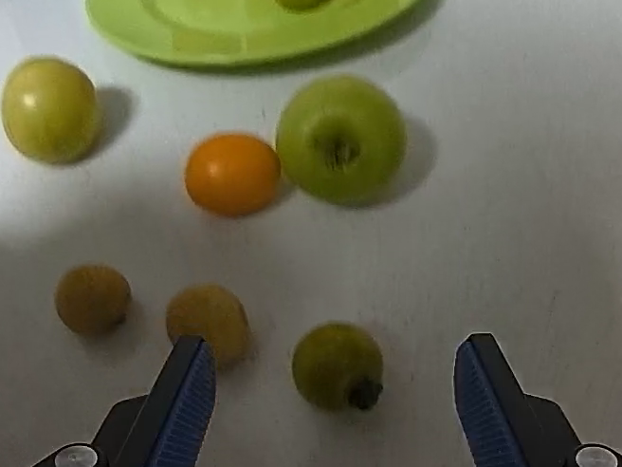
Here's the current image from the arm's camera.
<question>Let me check the distance from the lime-green plate near [165, 14] to the small green fruit near [338, 361]. (in mm) A rough figure will do.</question>
<answer>247</answer>
<question>how wide would u say the small green fruit near [338, 361] is
(in mm) A rough figure will do.</question>
<answer>28</answer>
<question>How far into the scene is the small green fruit near [338, 361], counting from the camera in mm? A rough figure will do.</question>
<answer>170</answer>
<question>please estimate depth for the lime-green plate near [165, 14]
(in mm) A rough figure will do.</question>
<answer>331</answer>
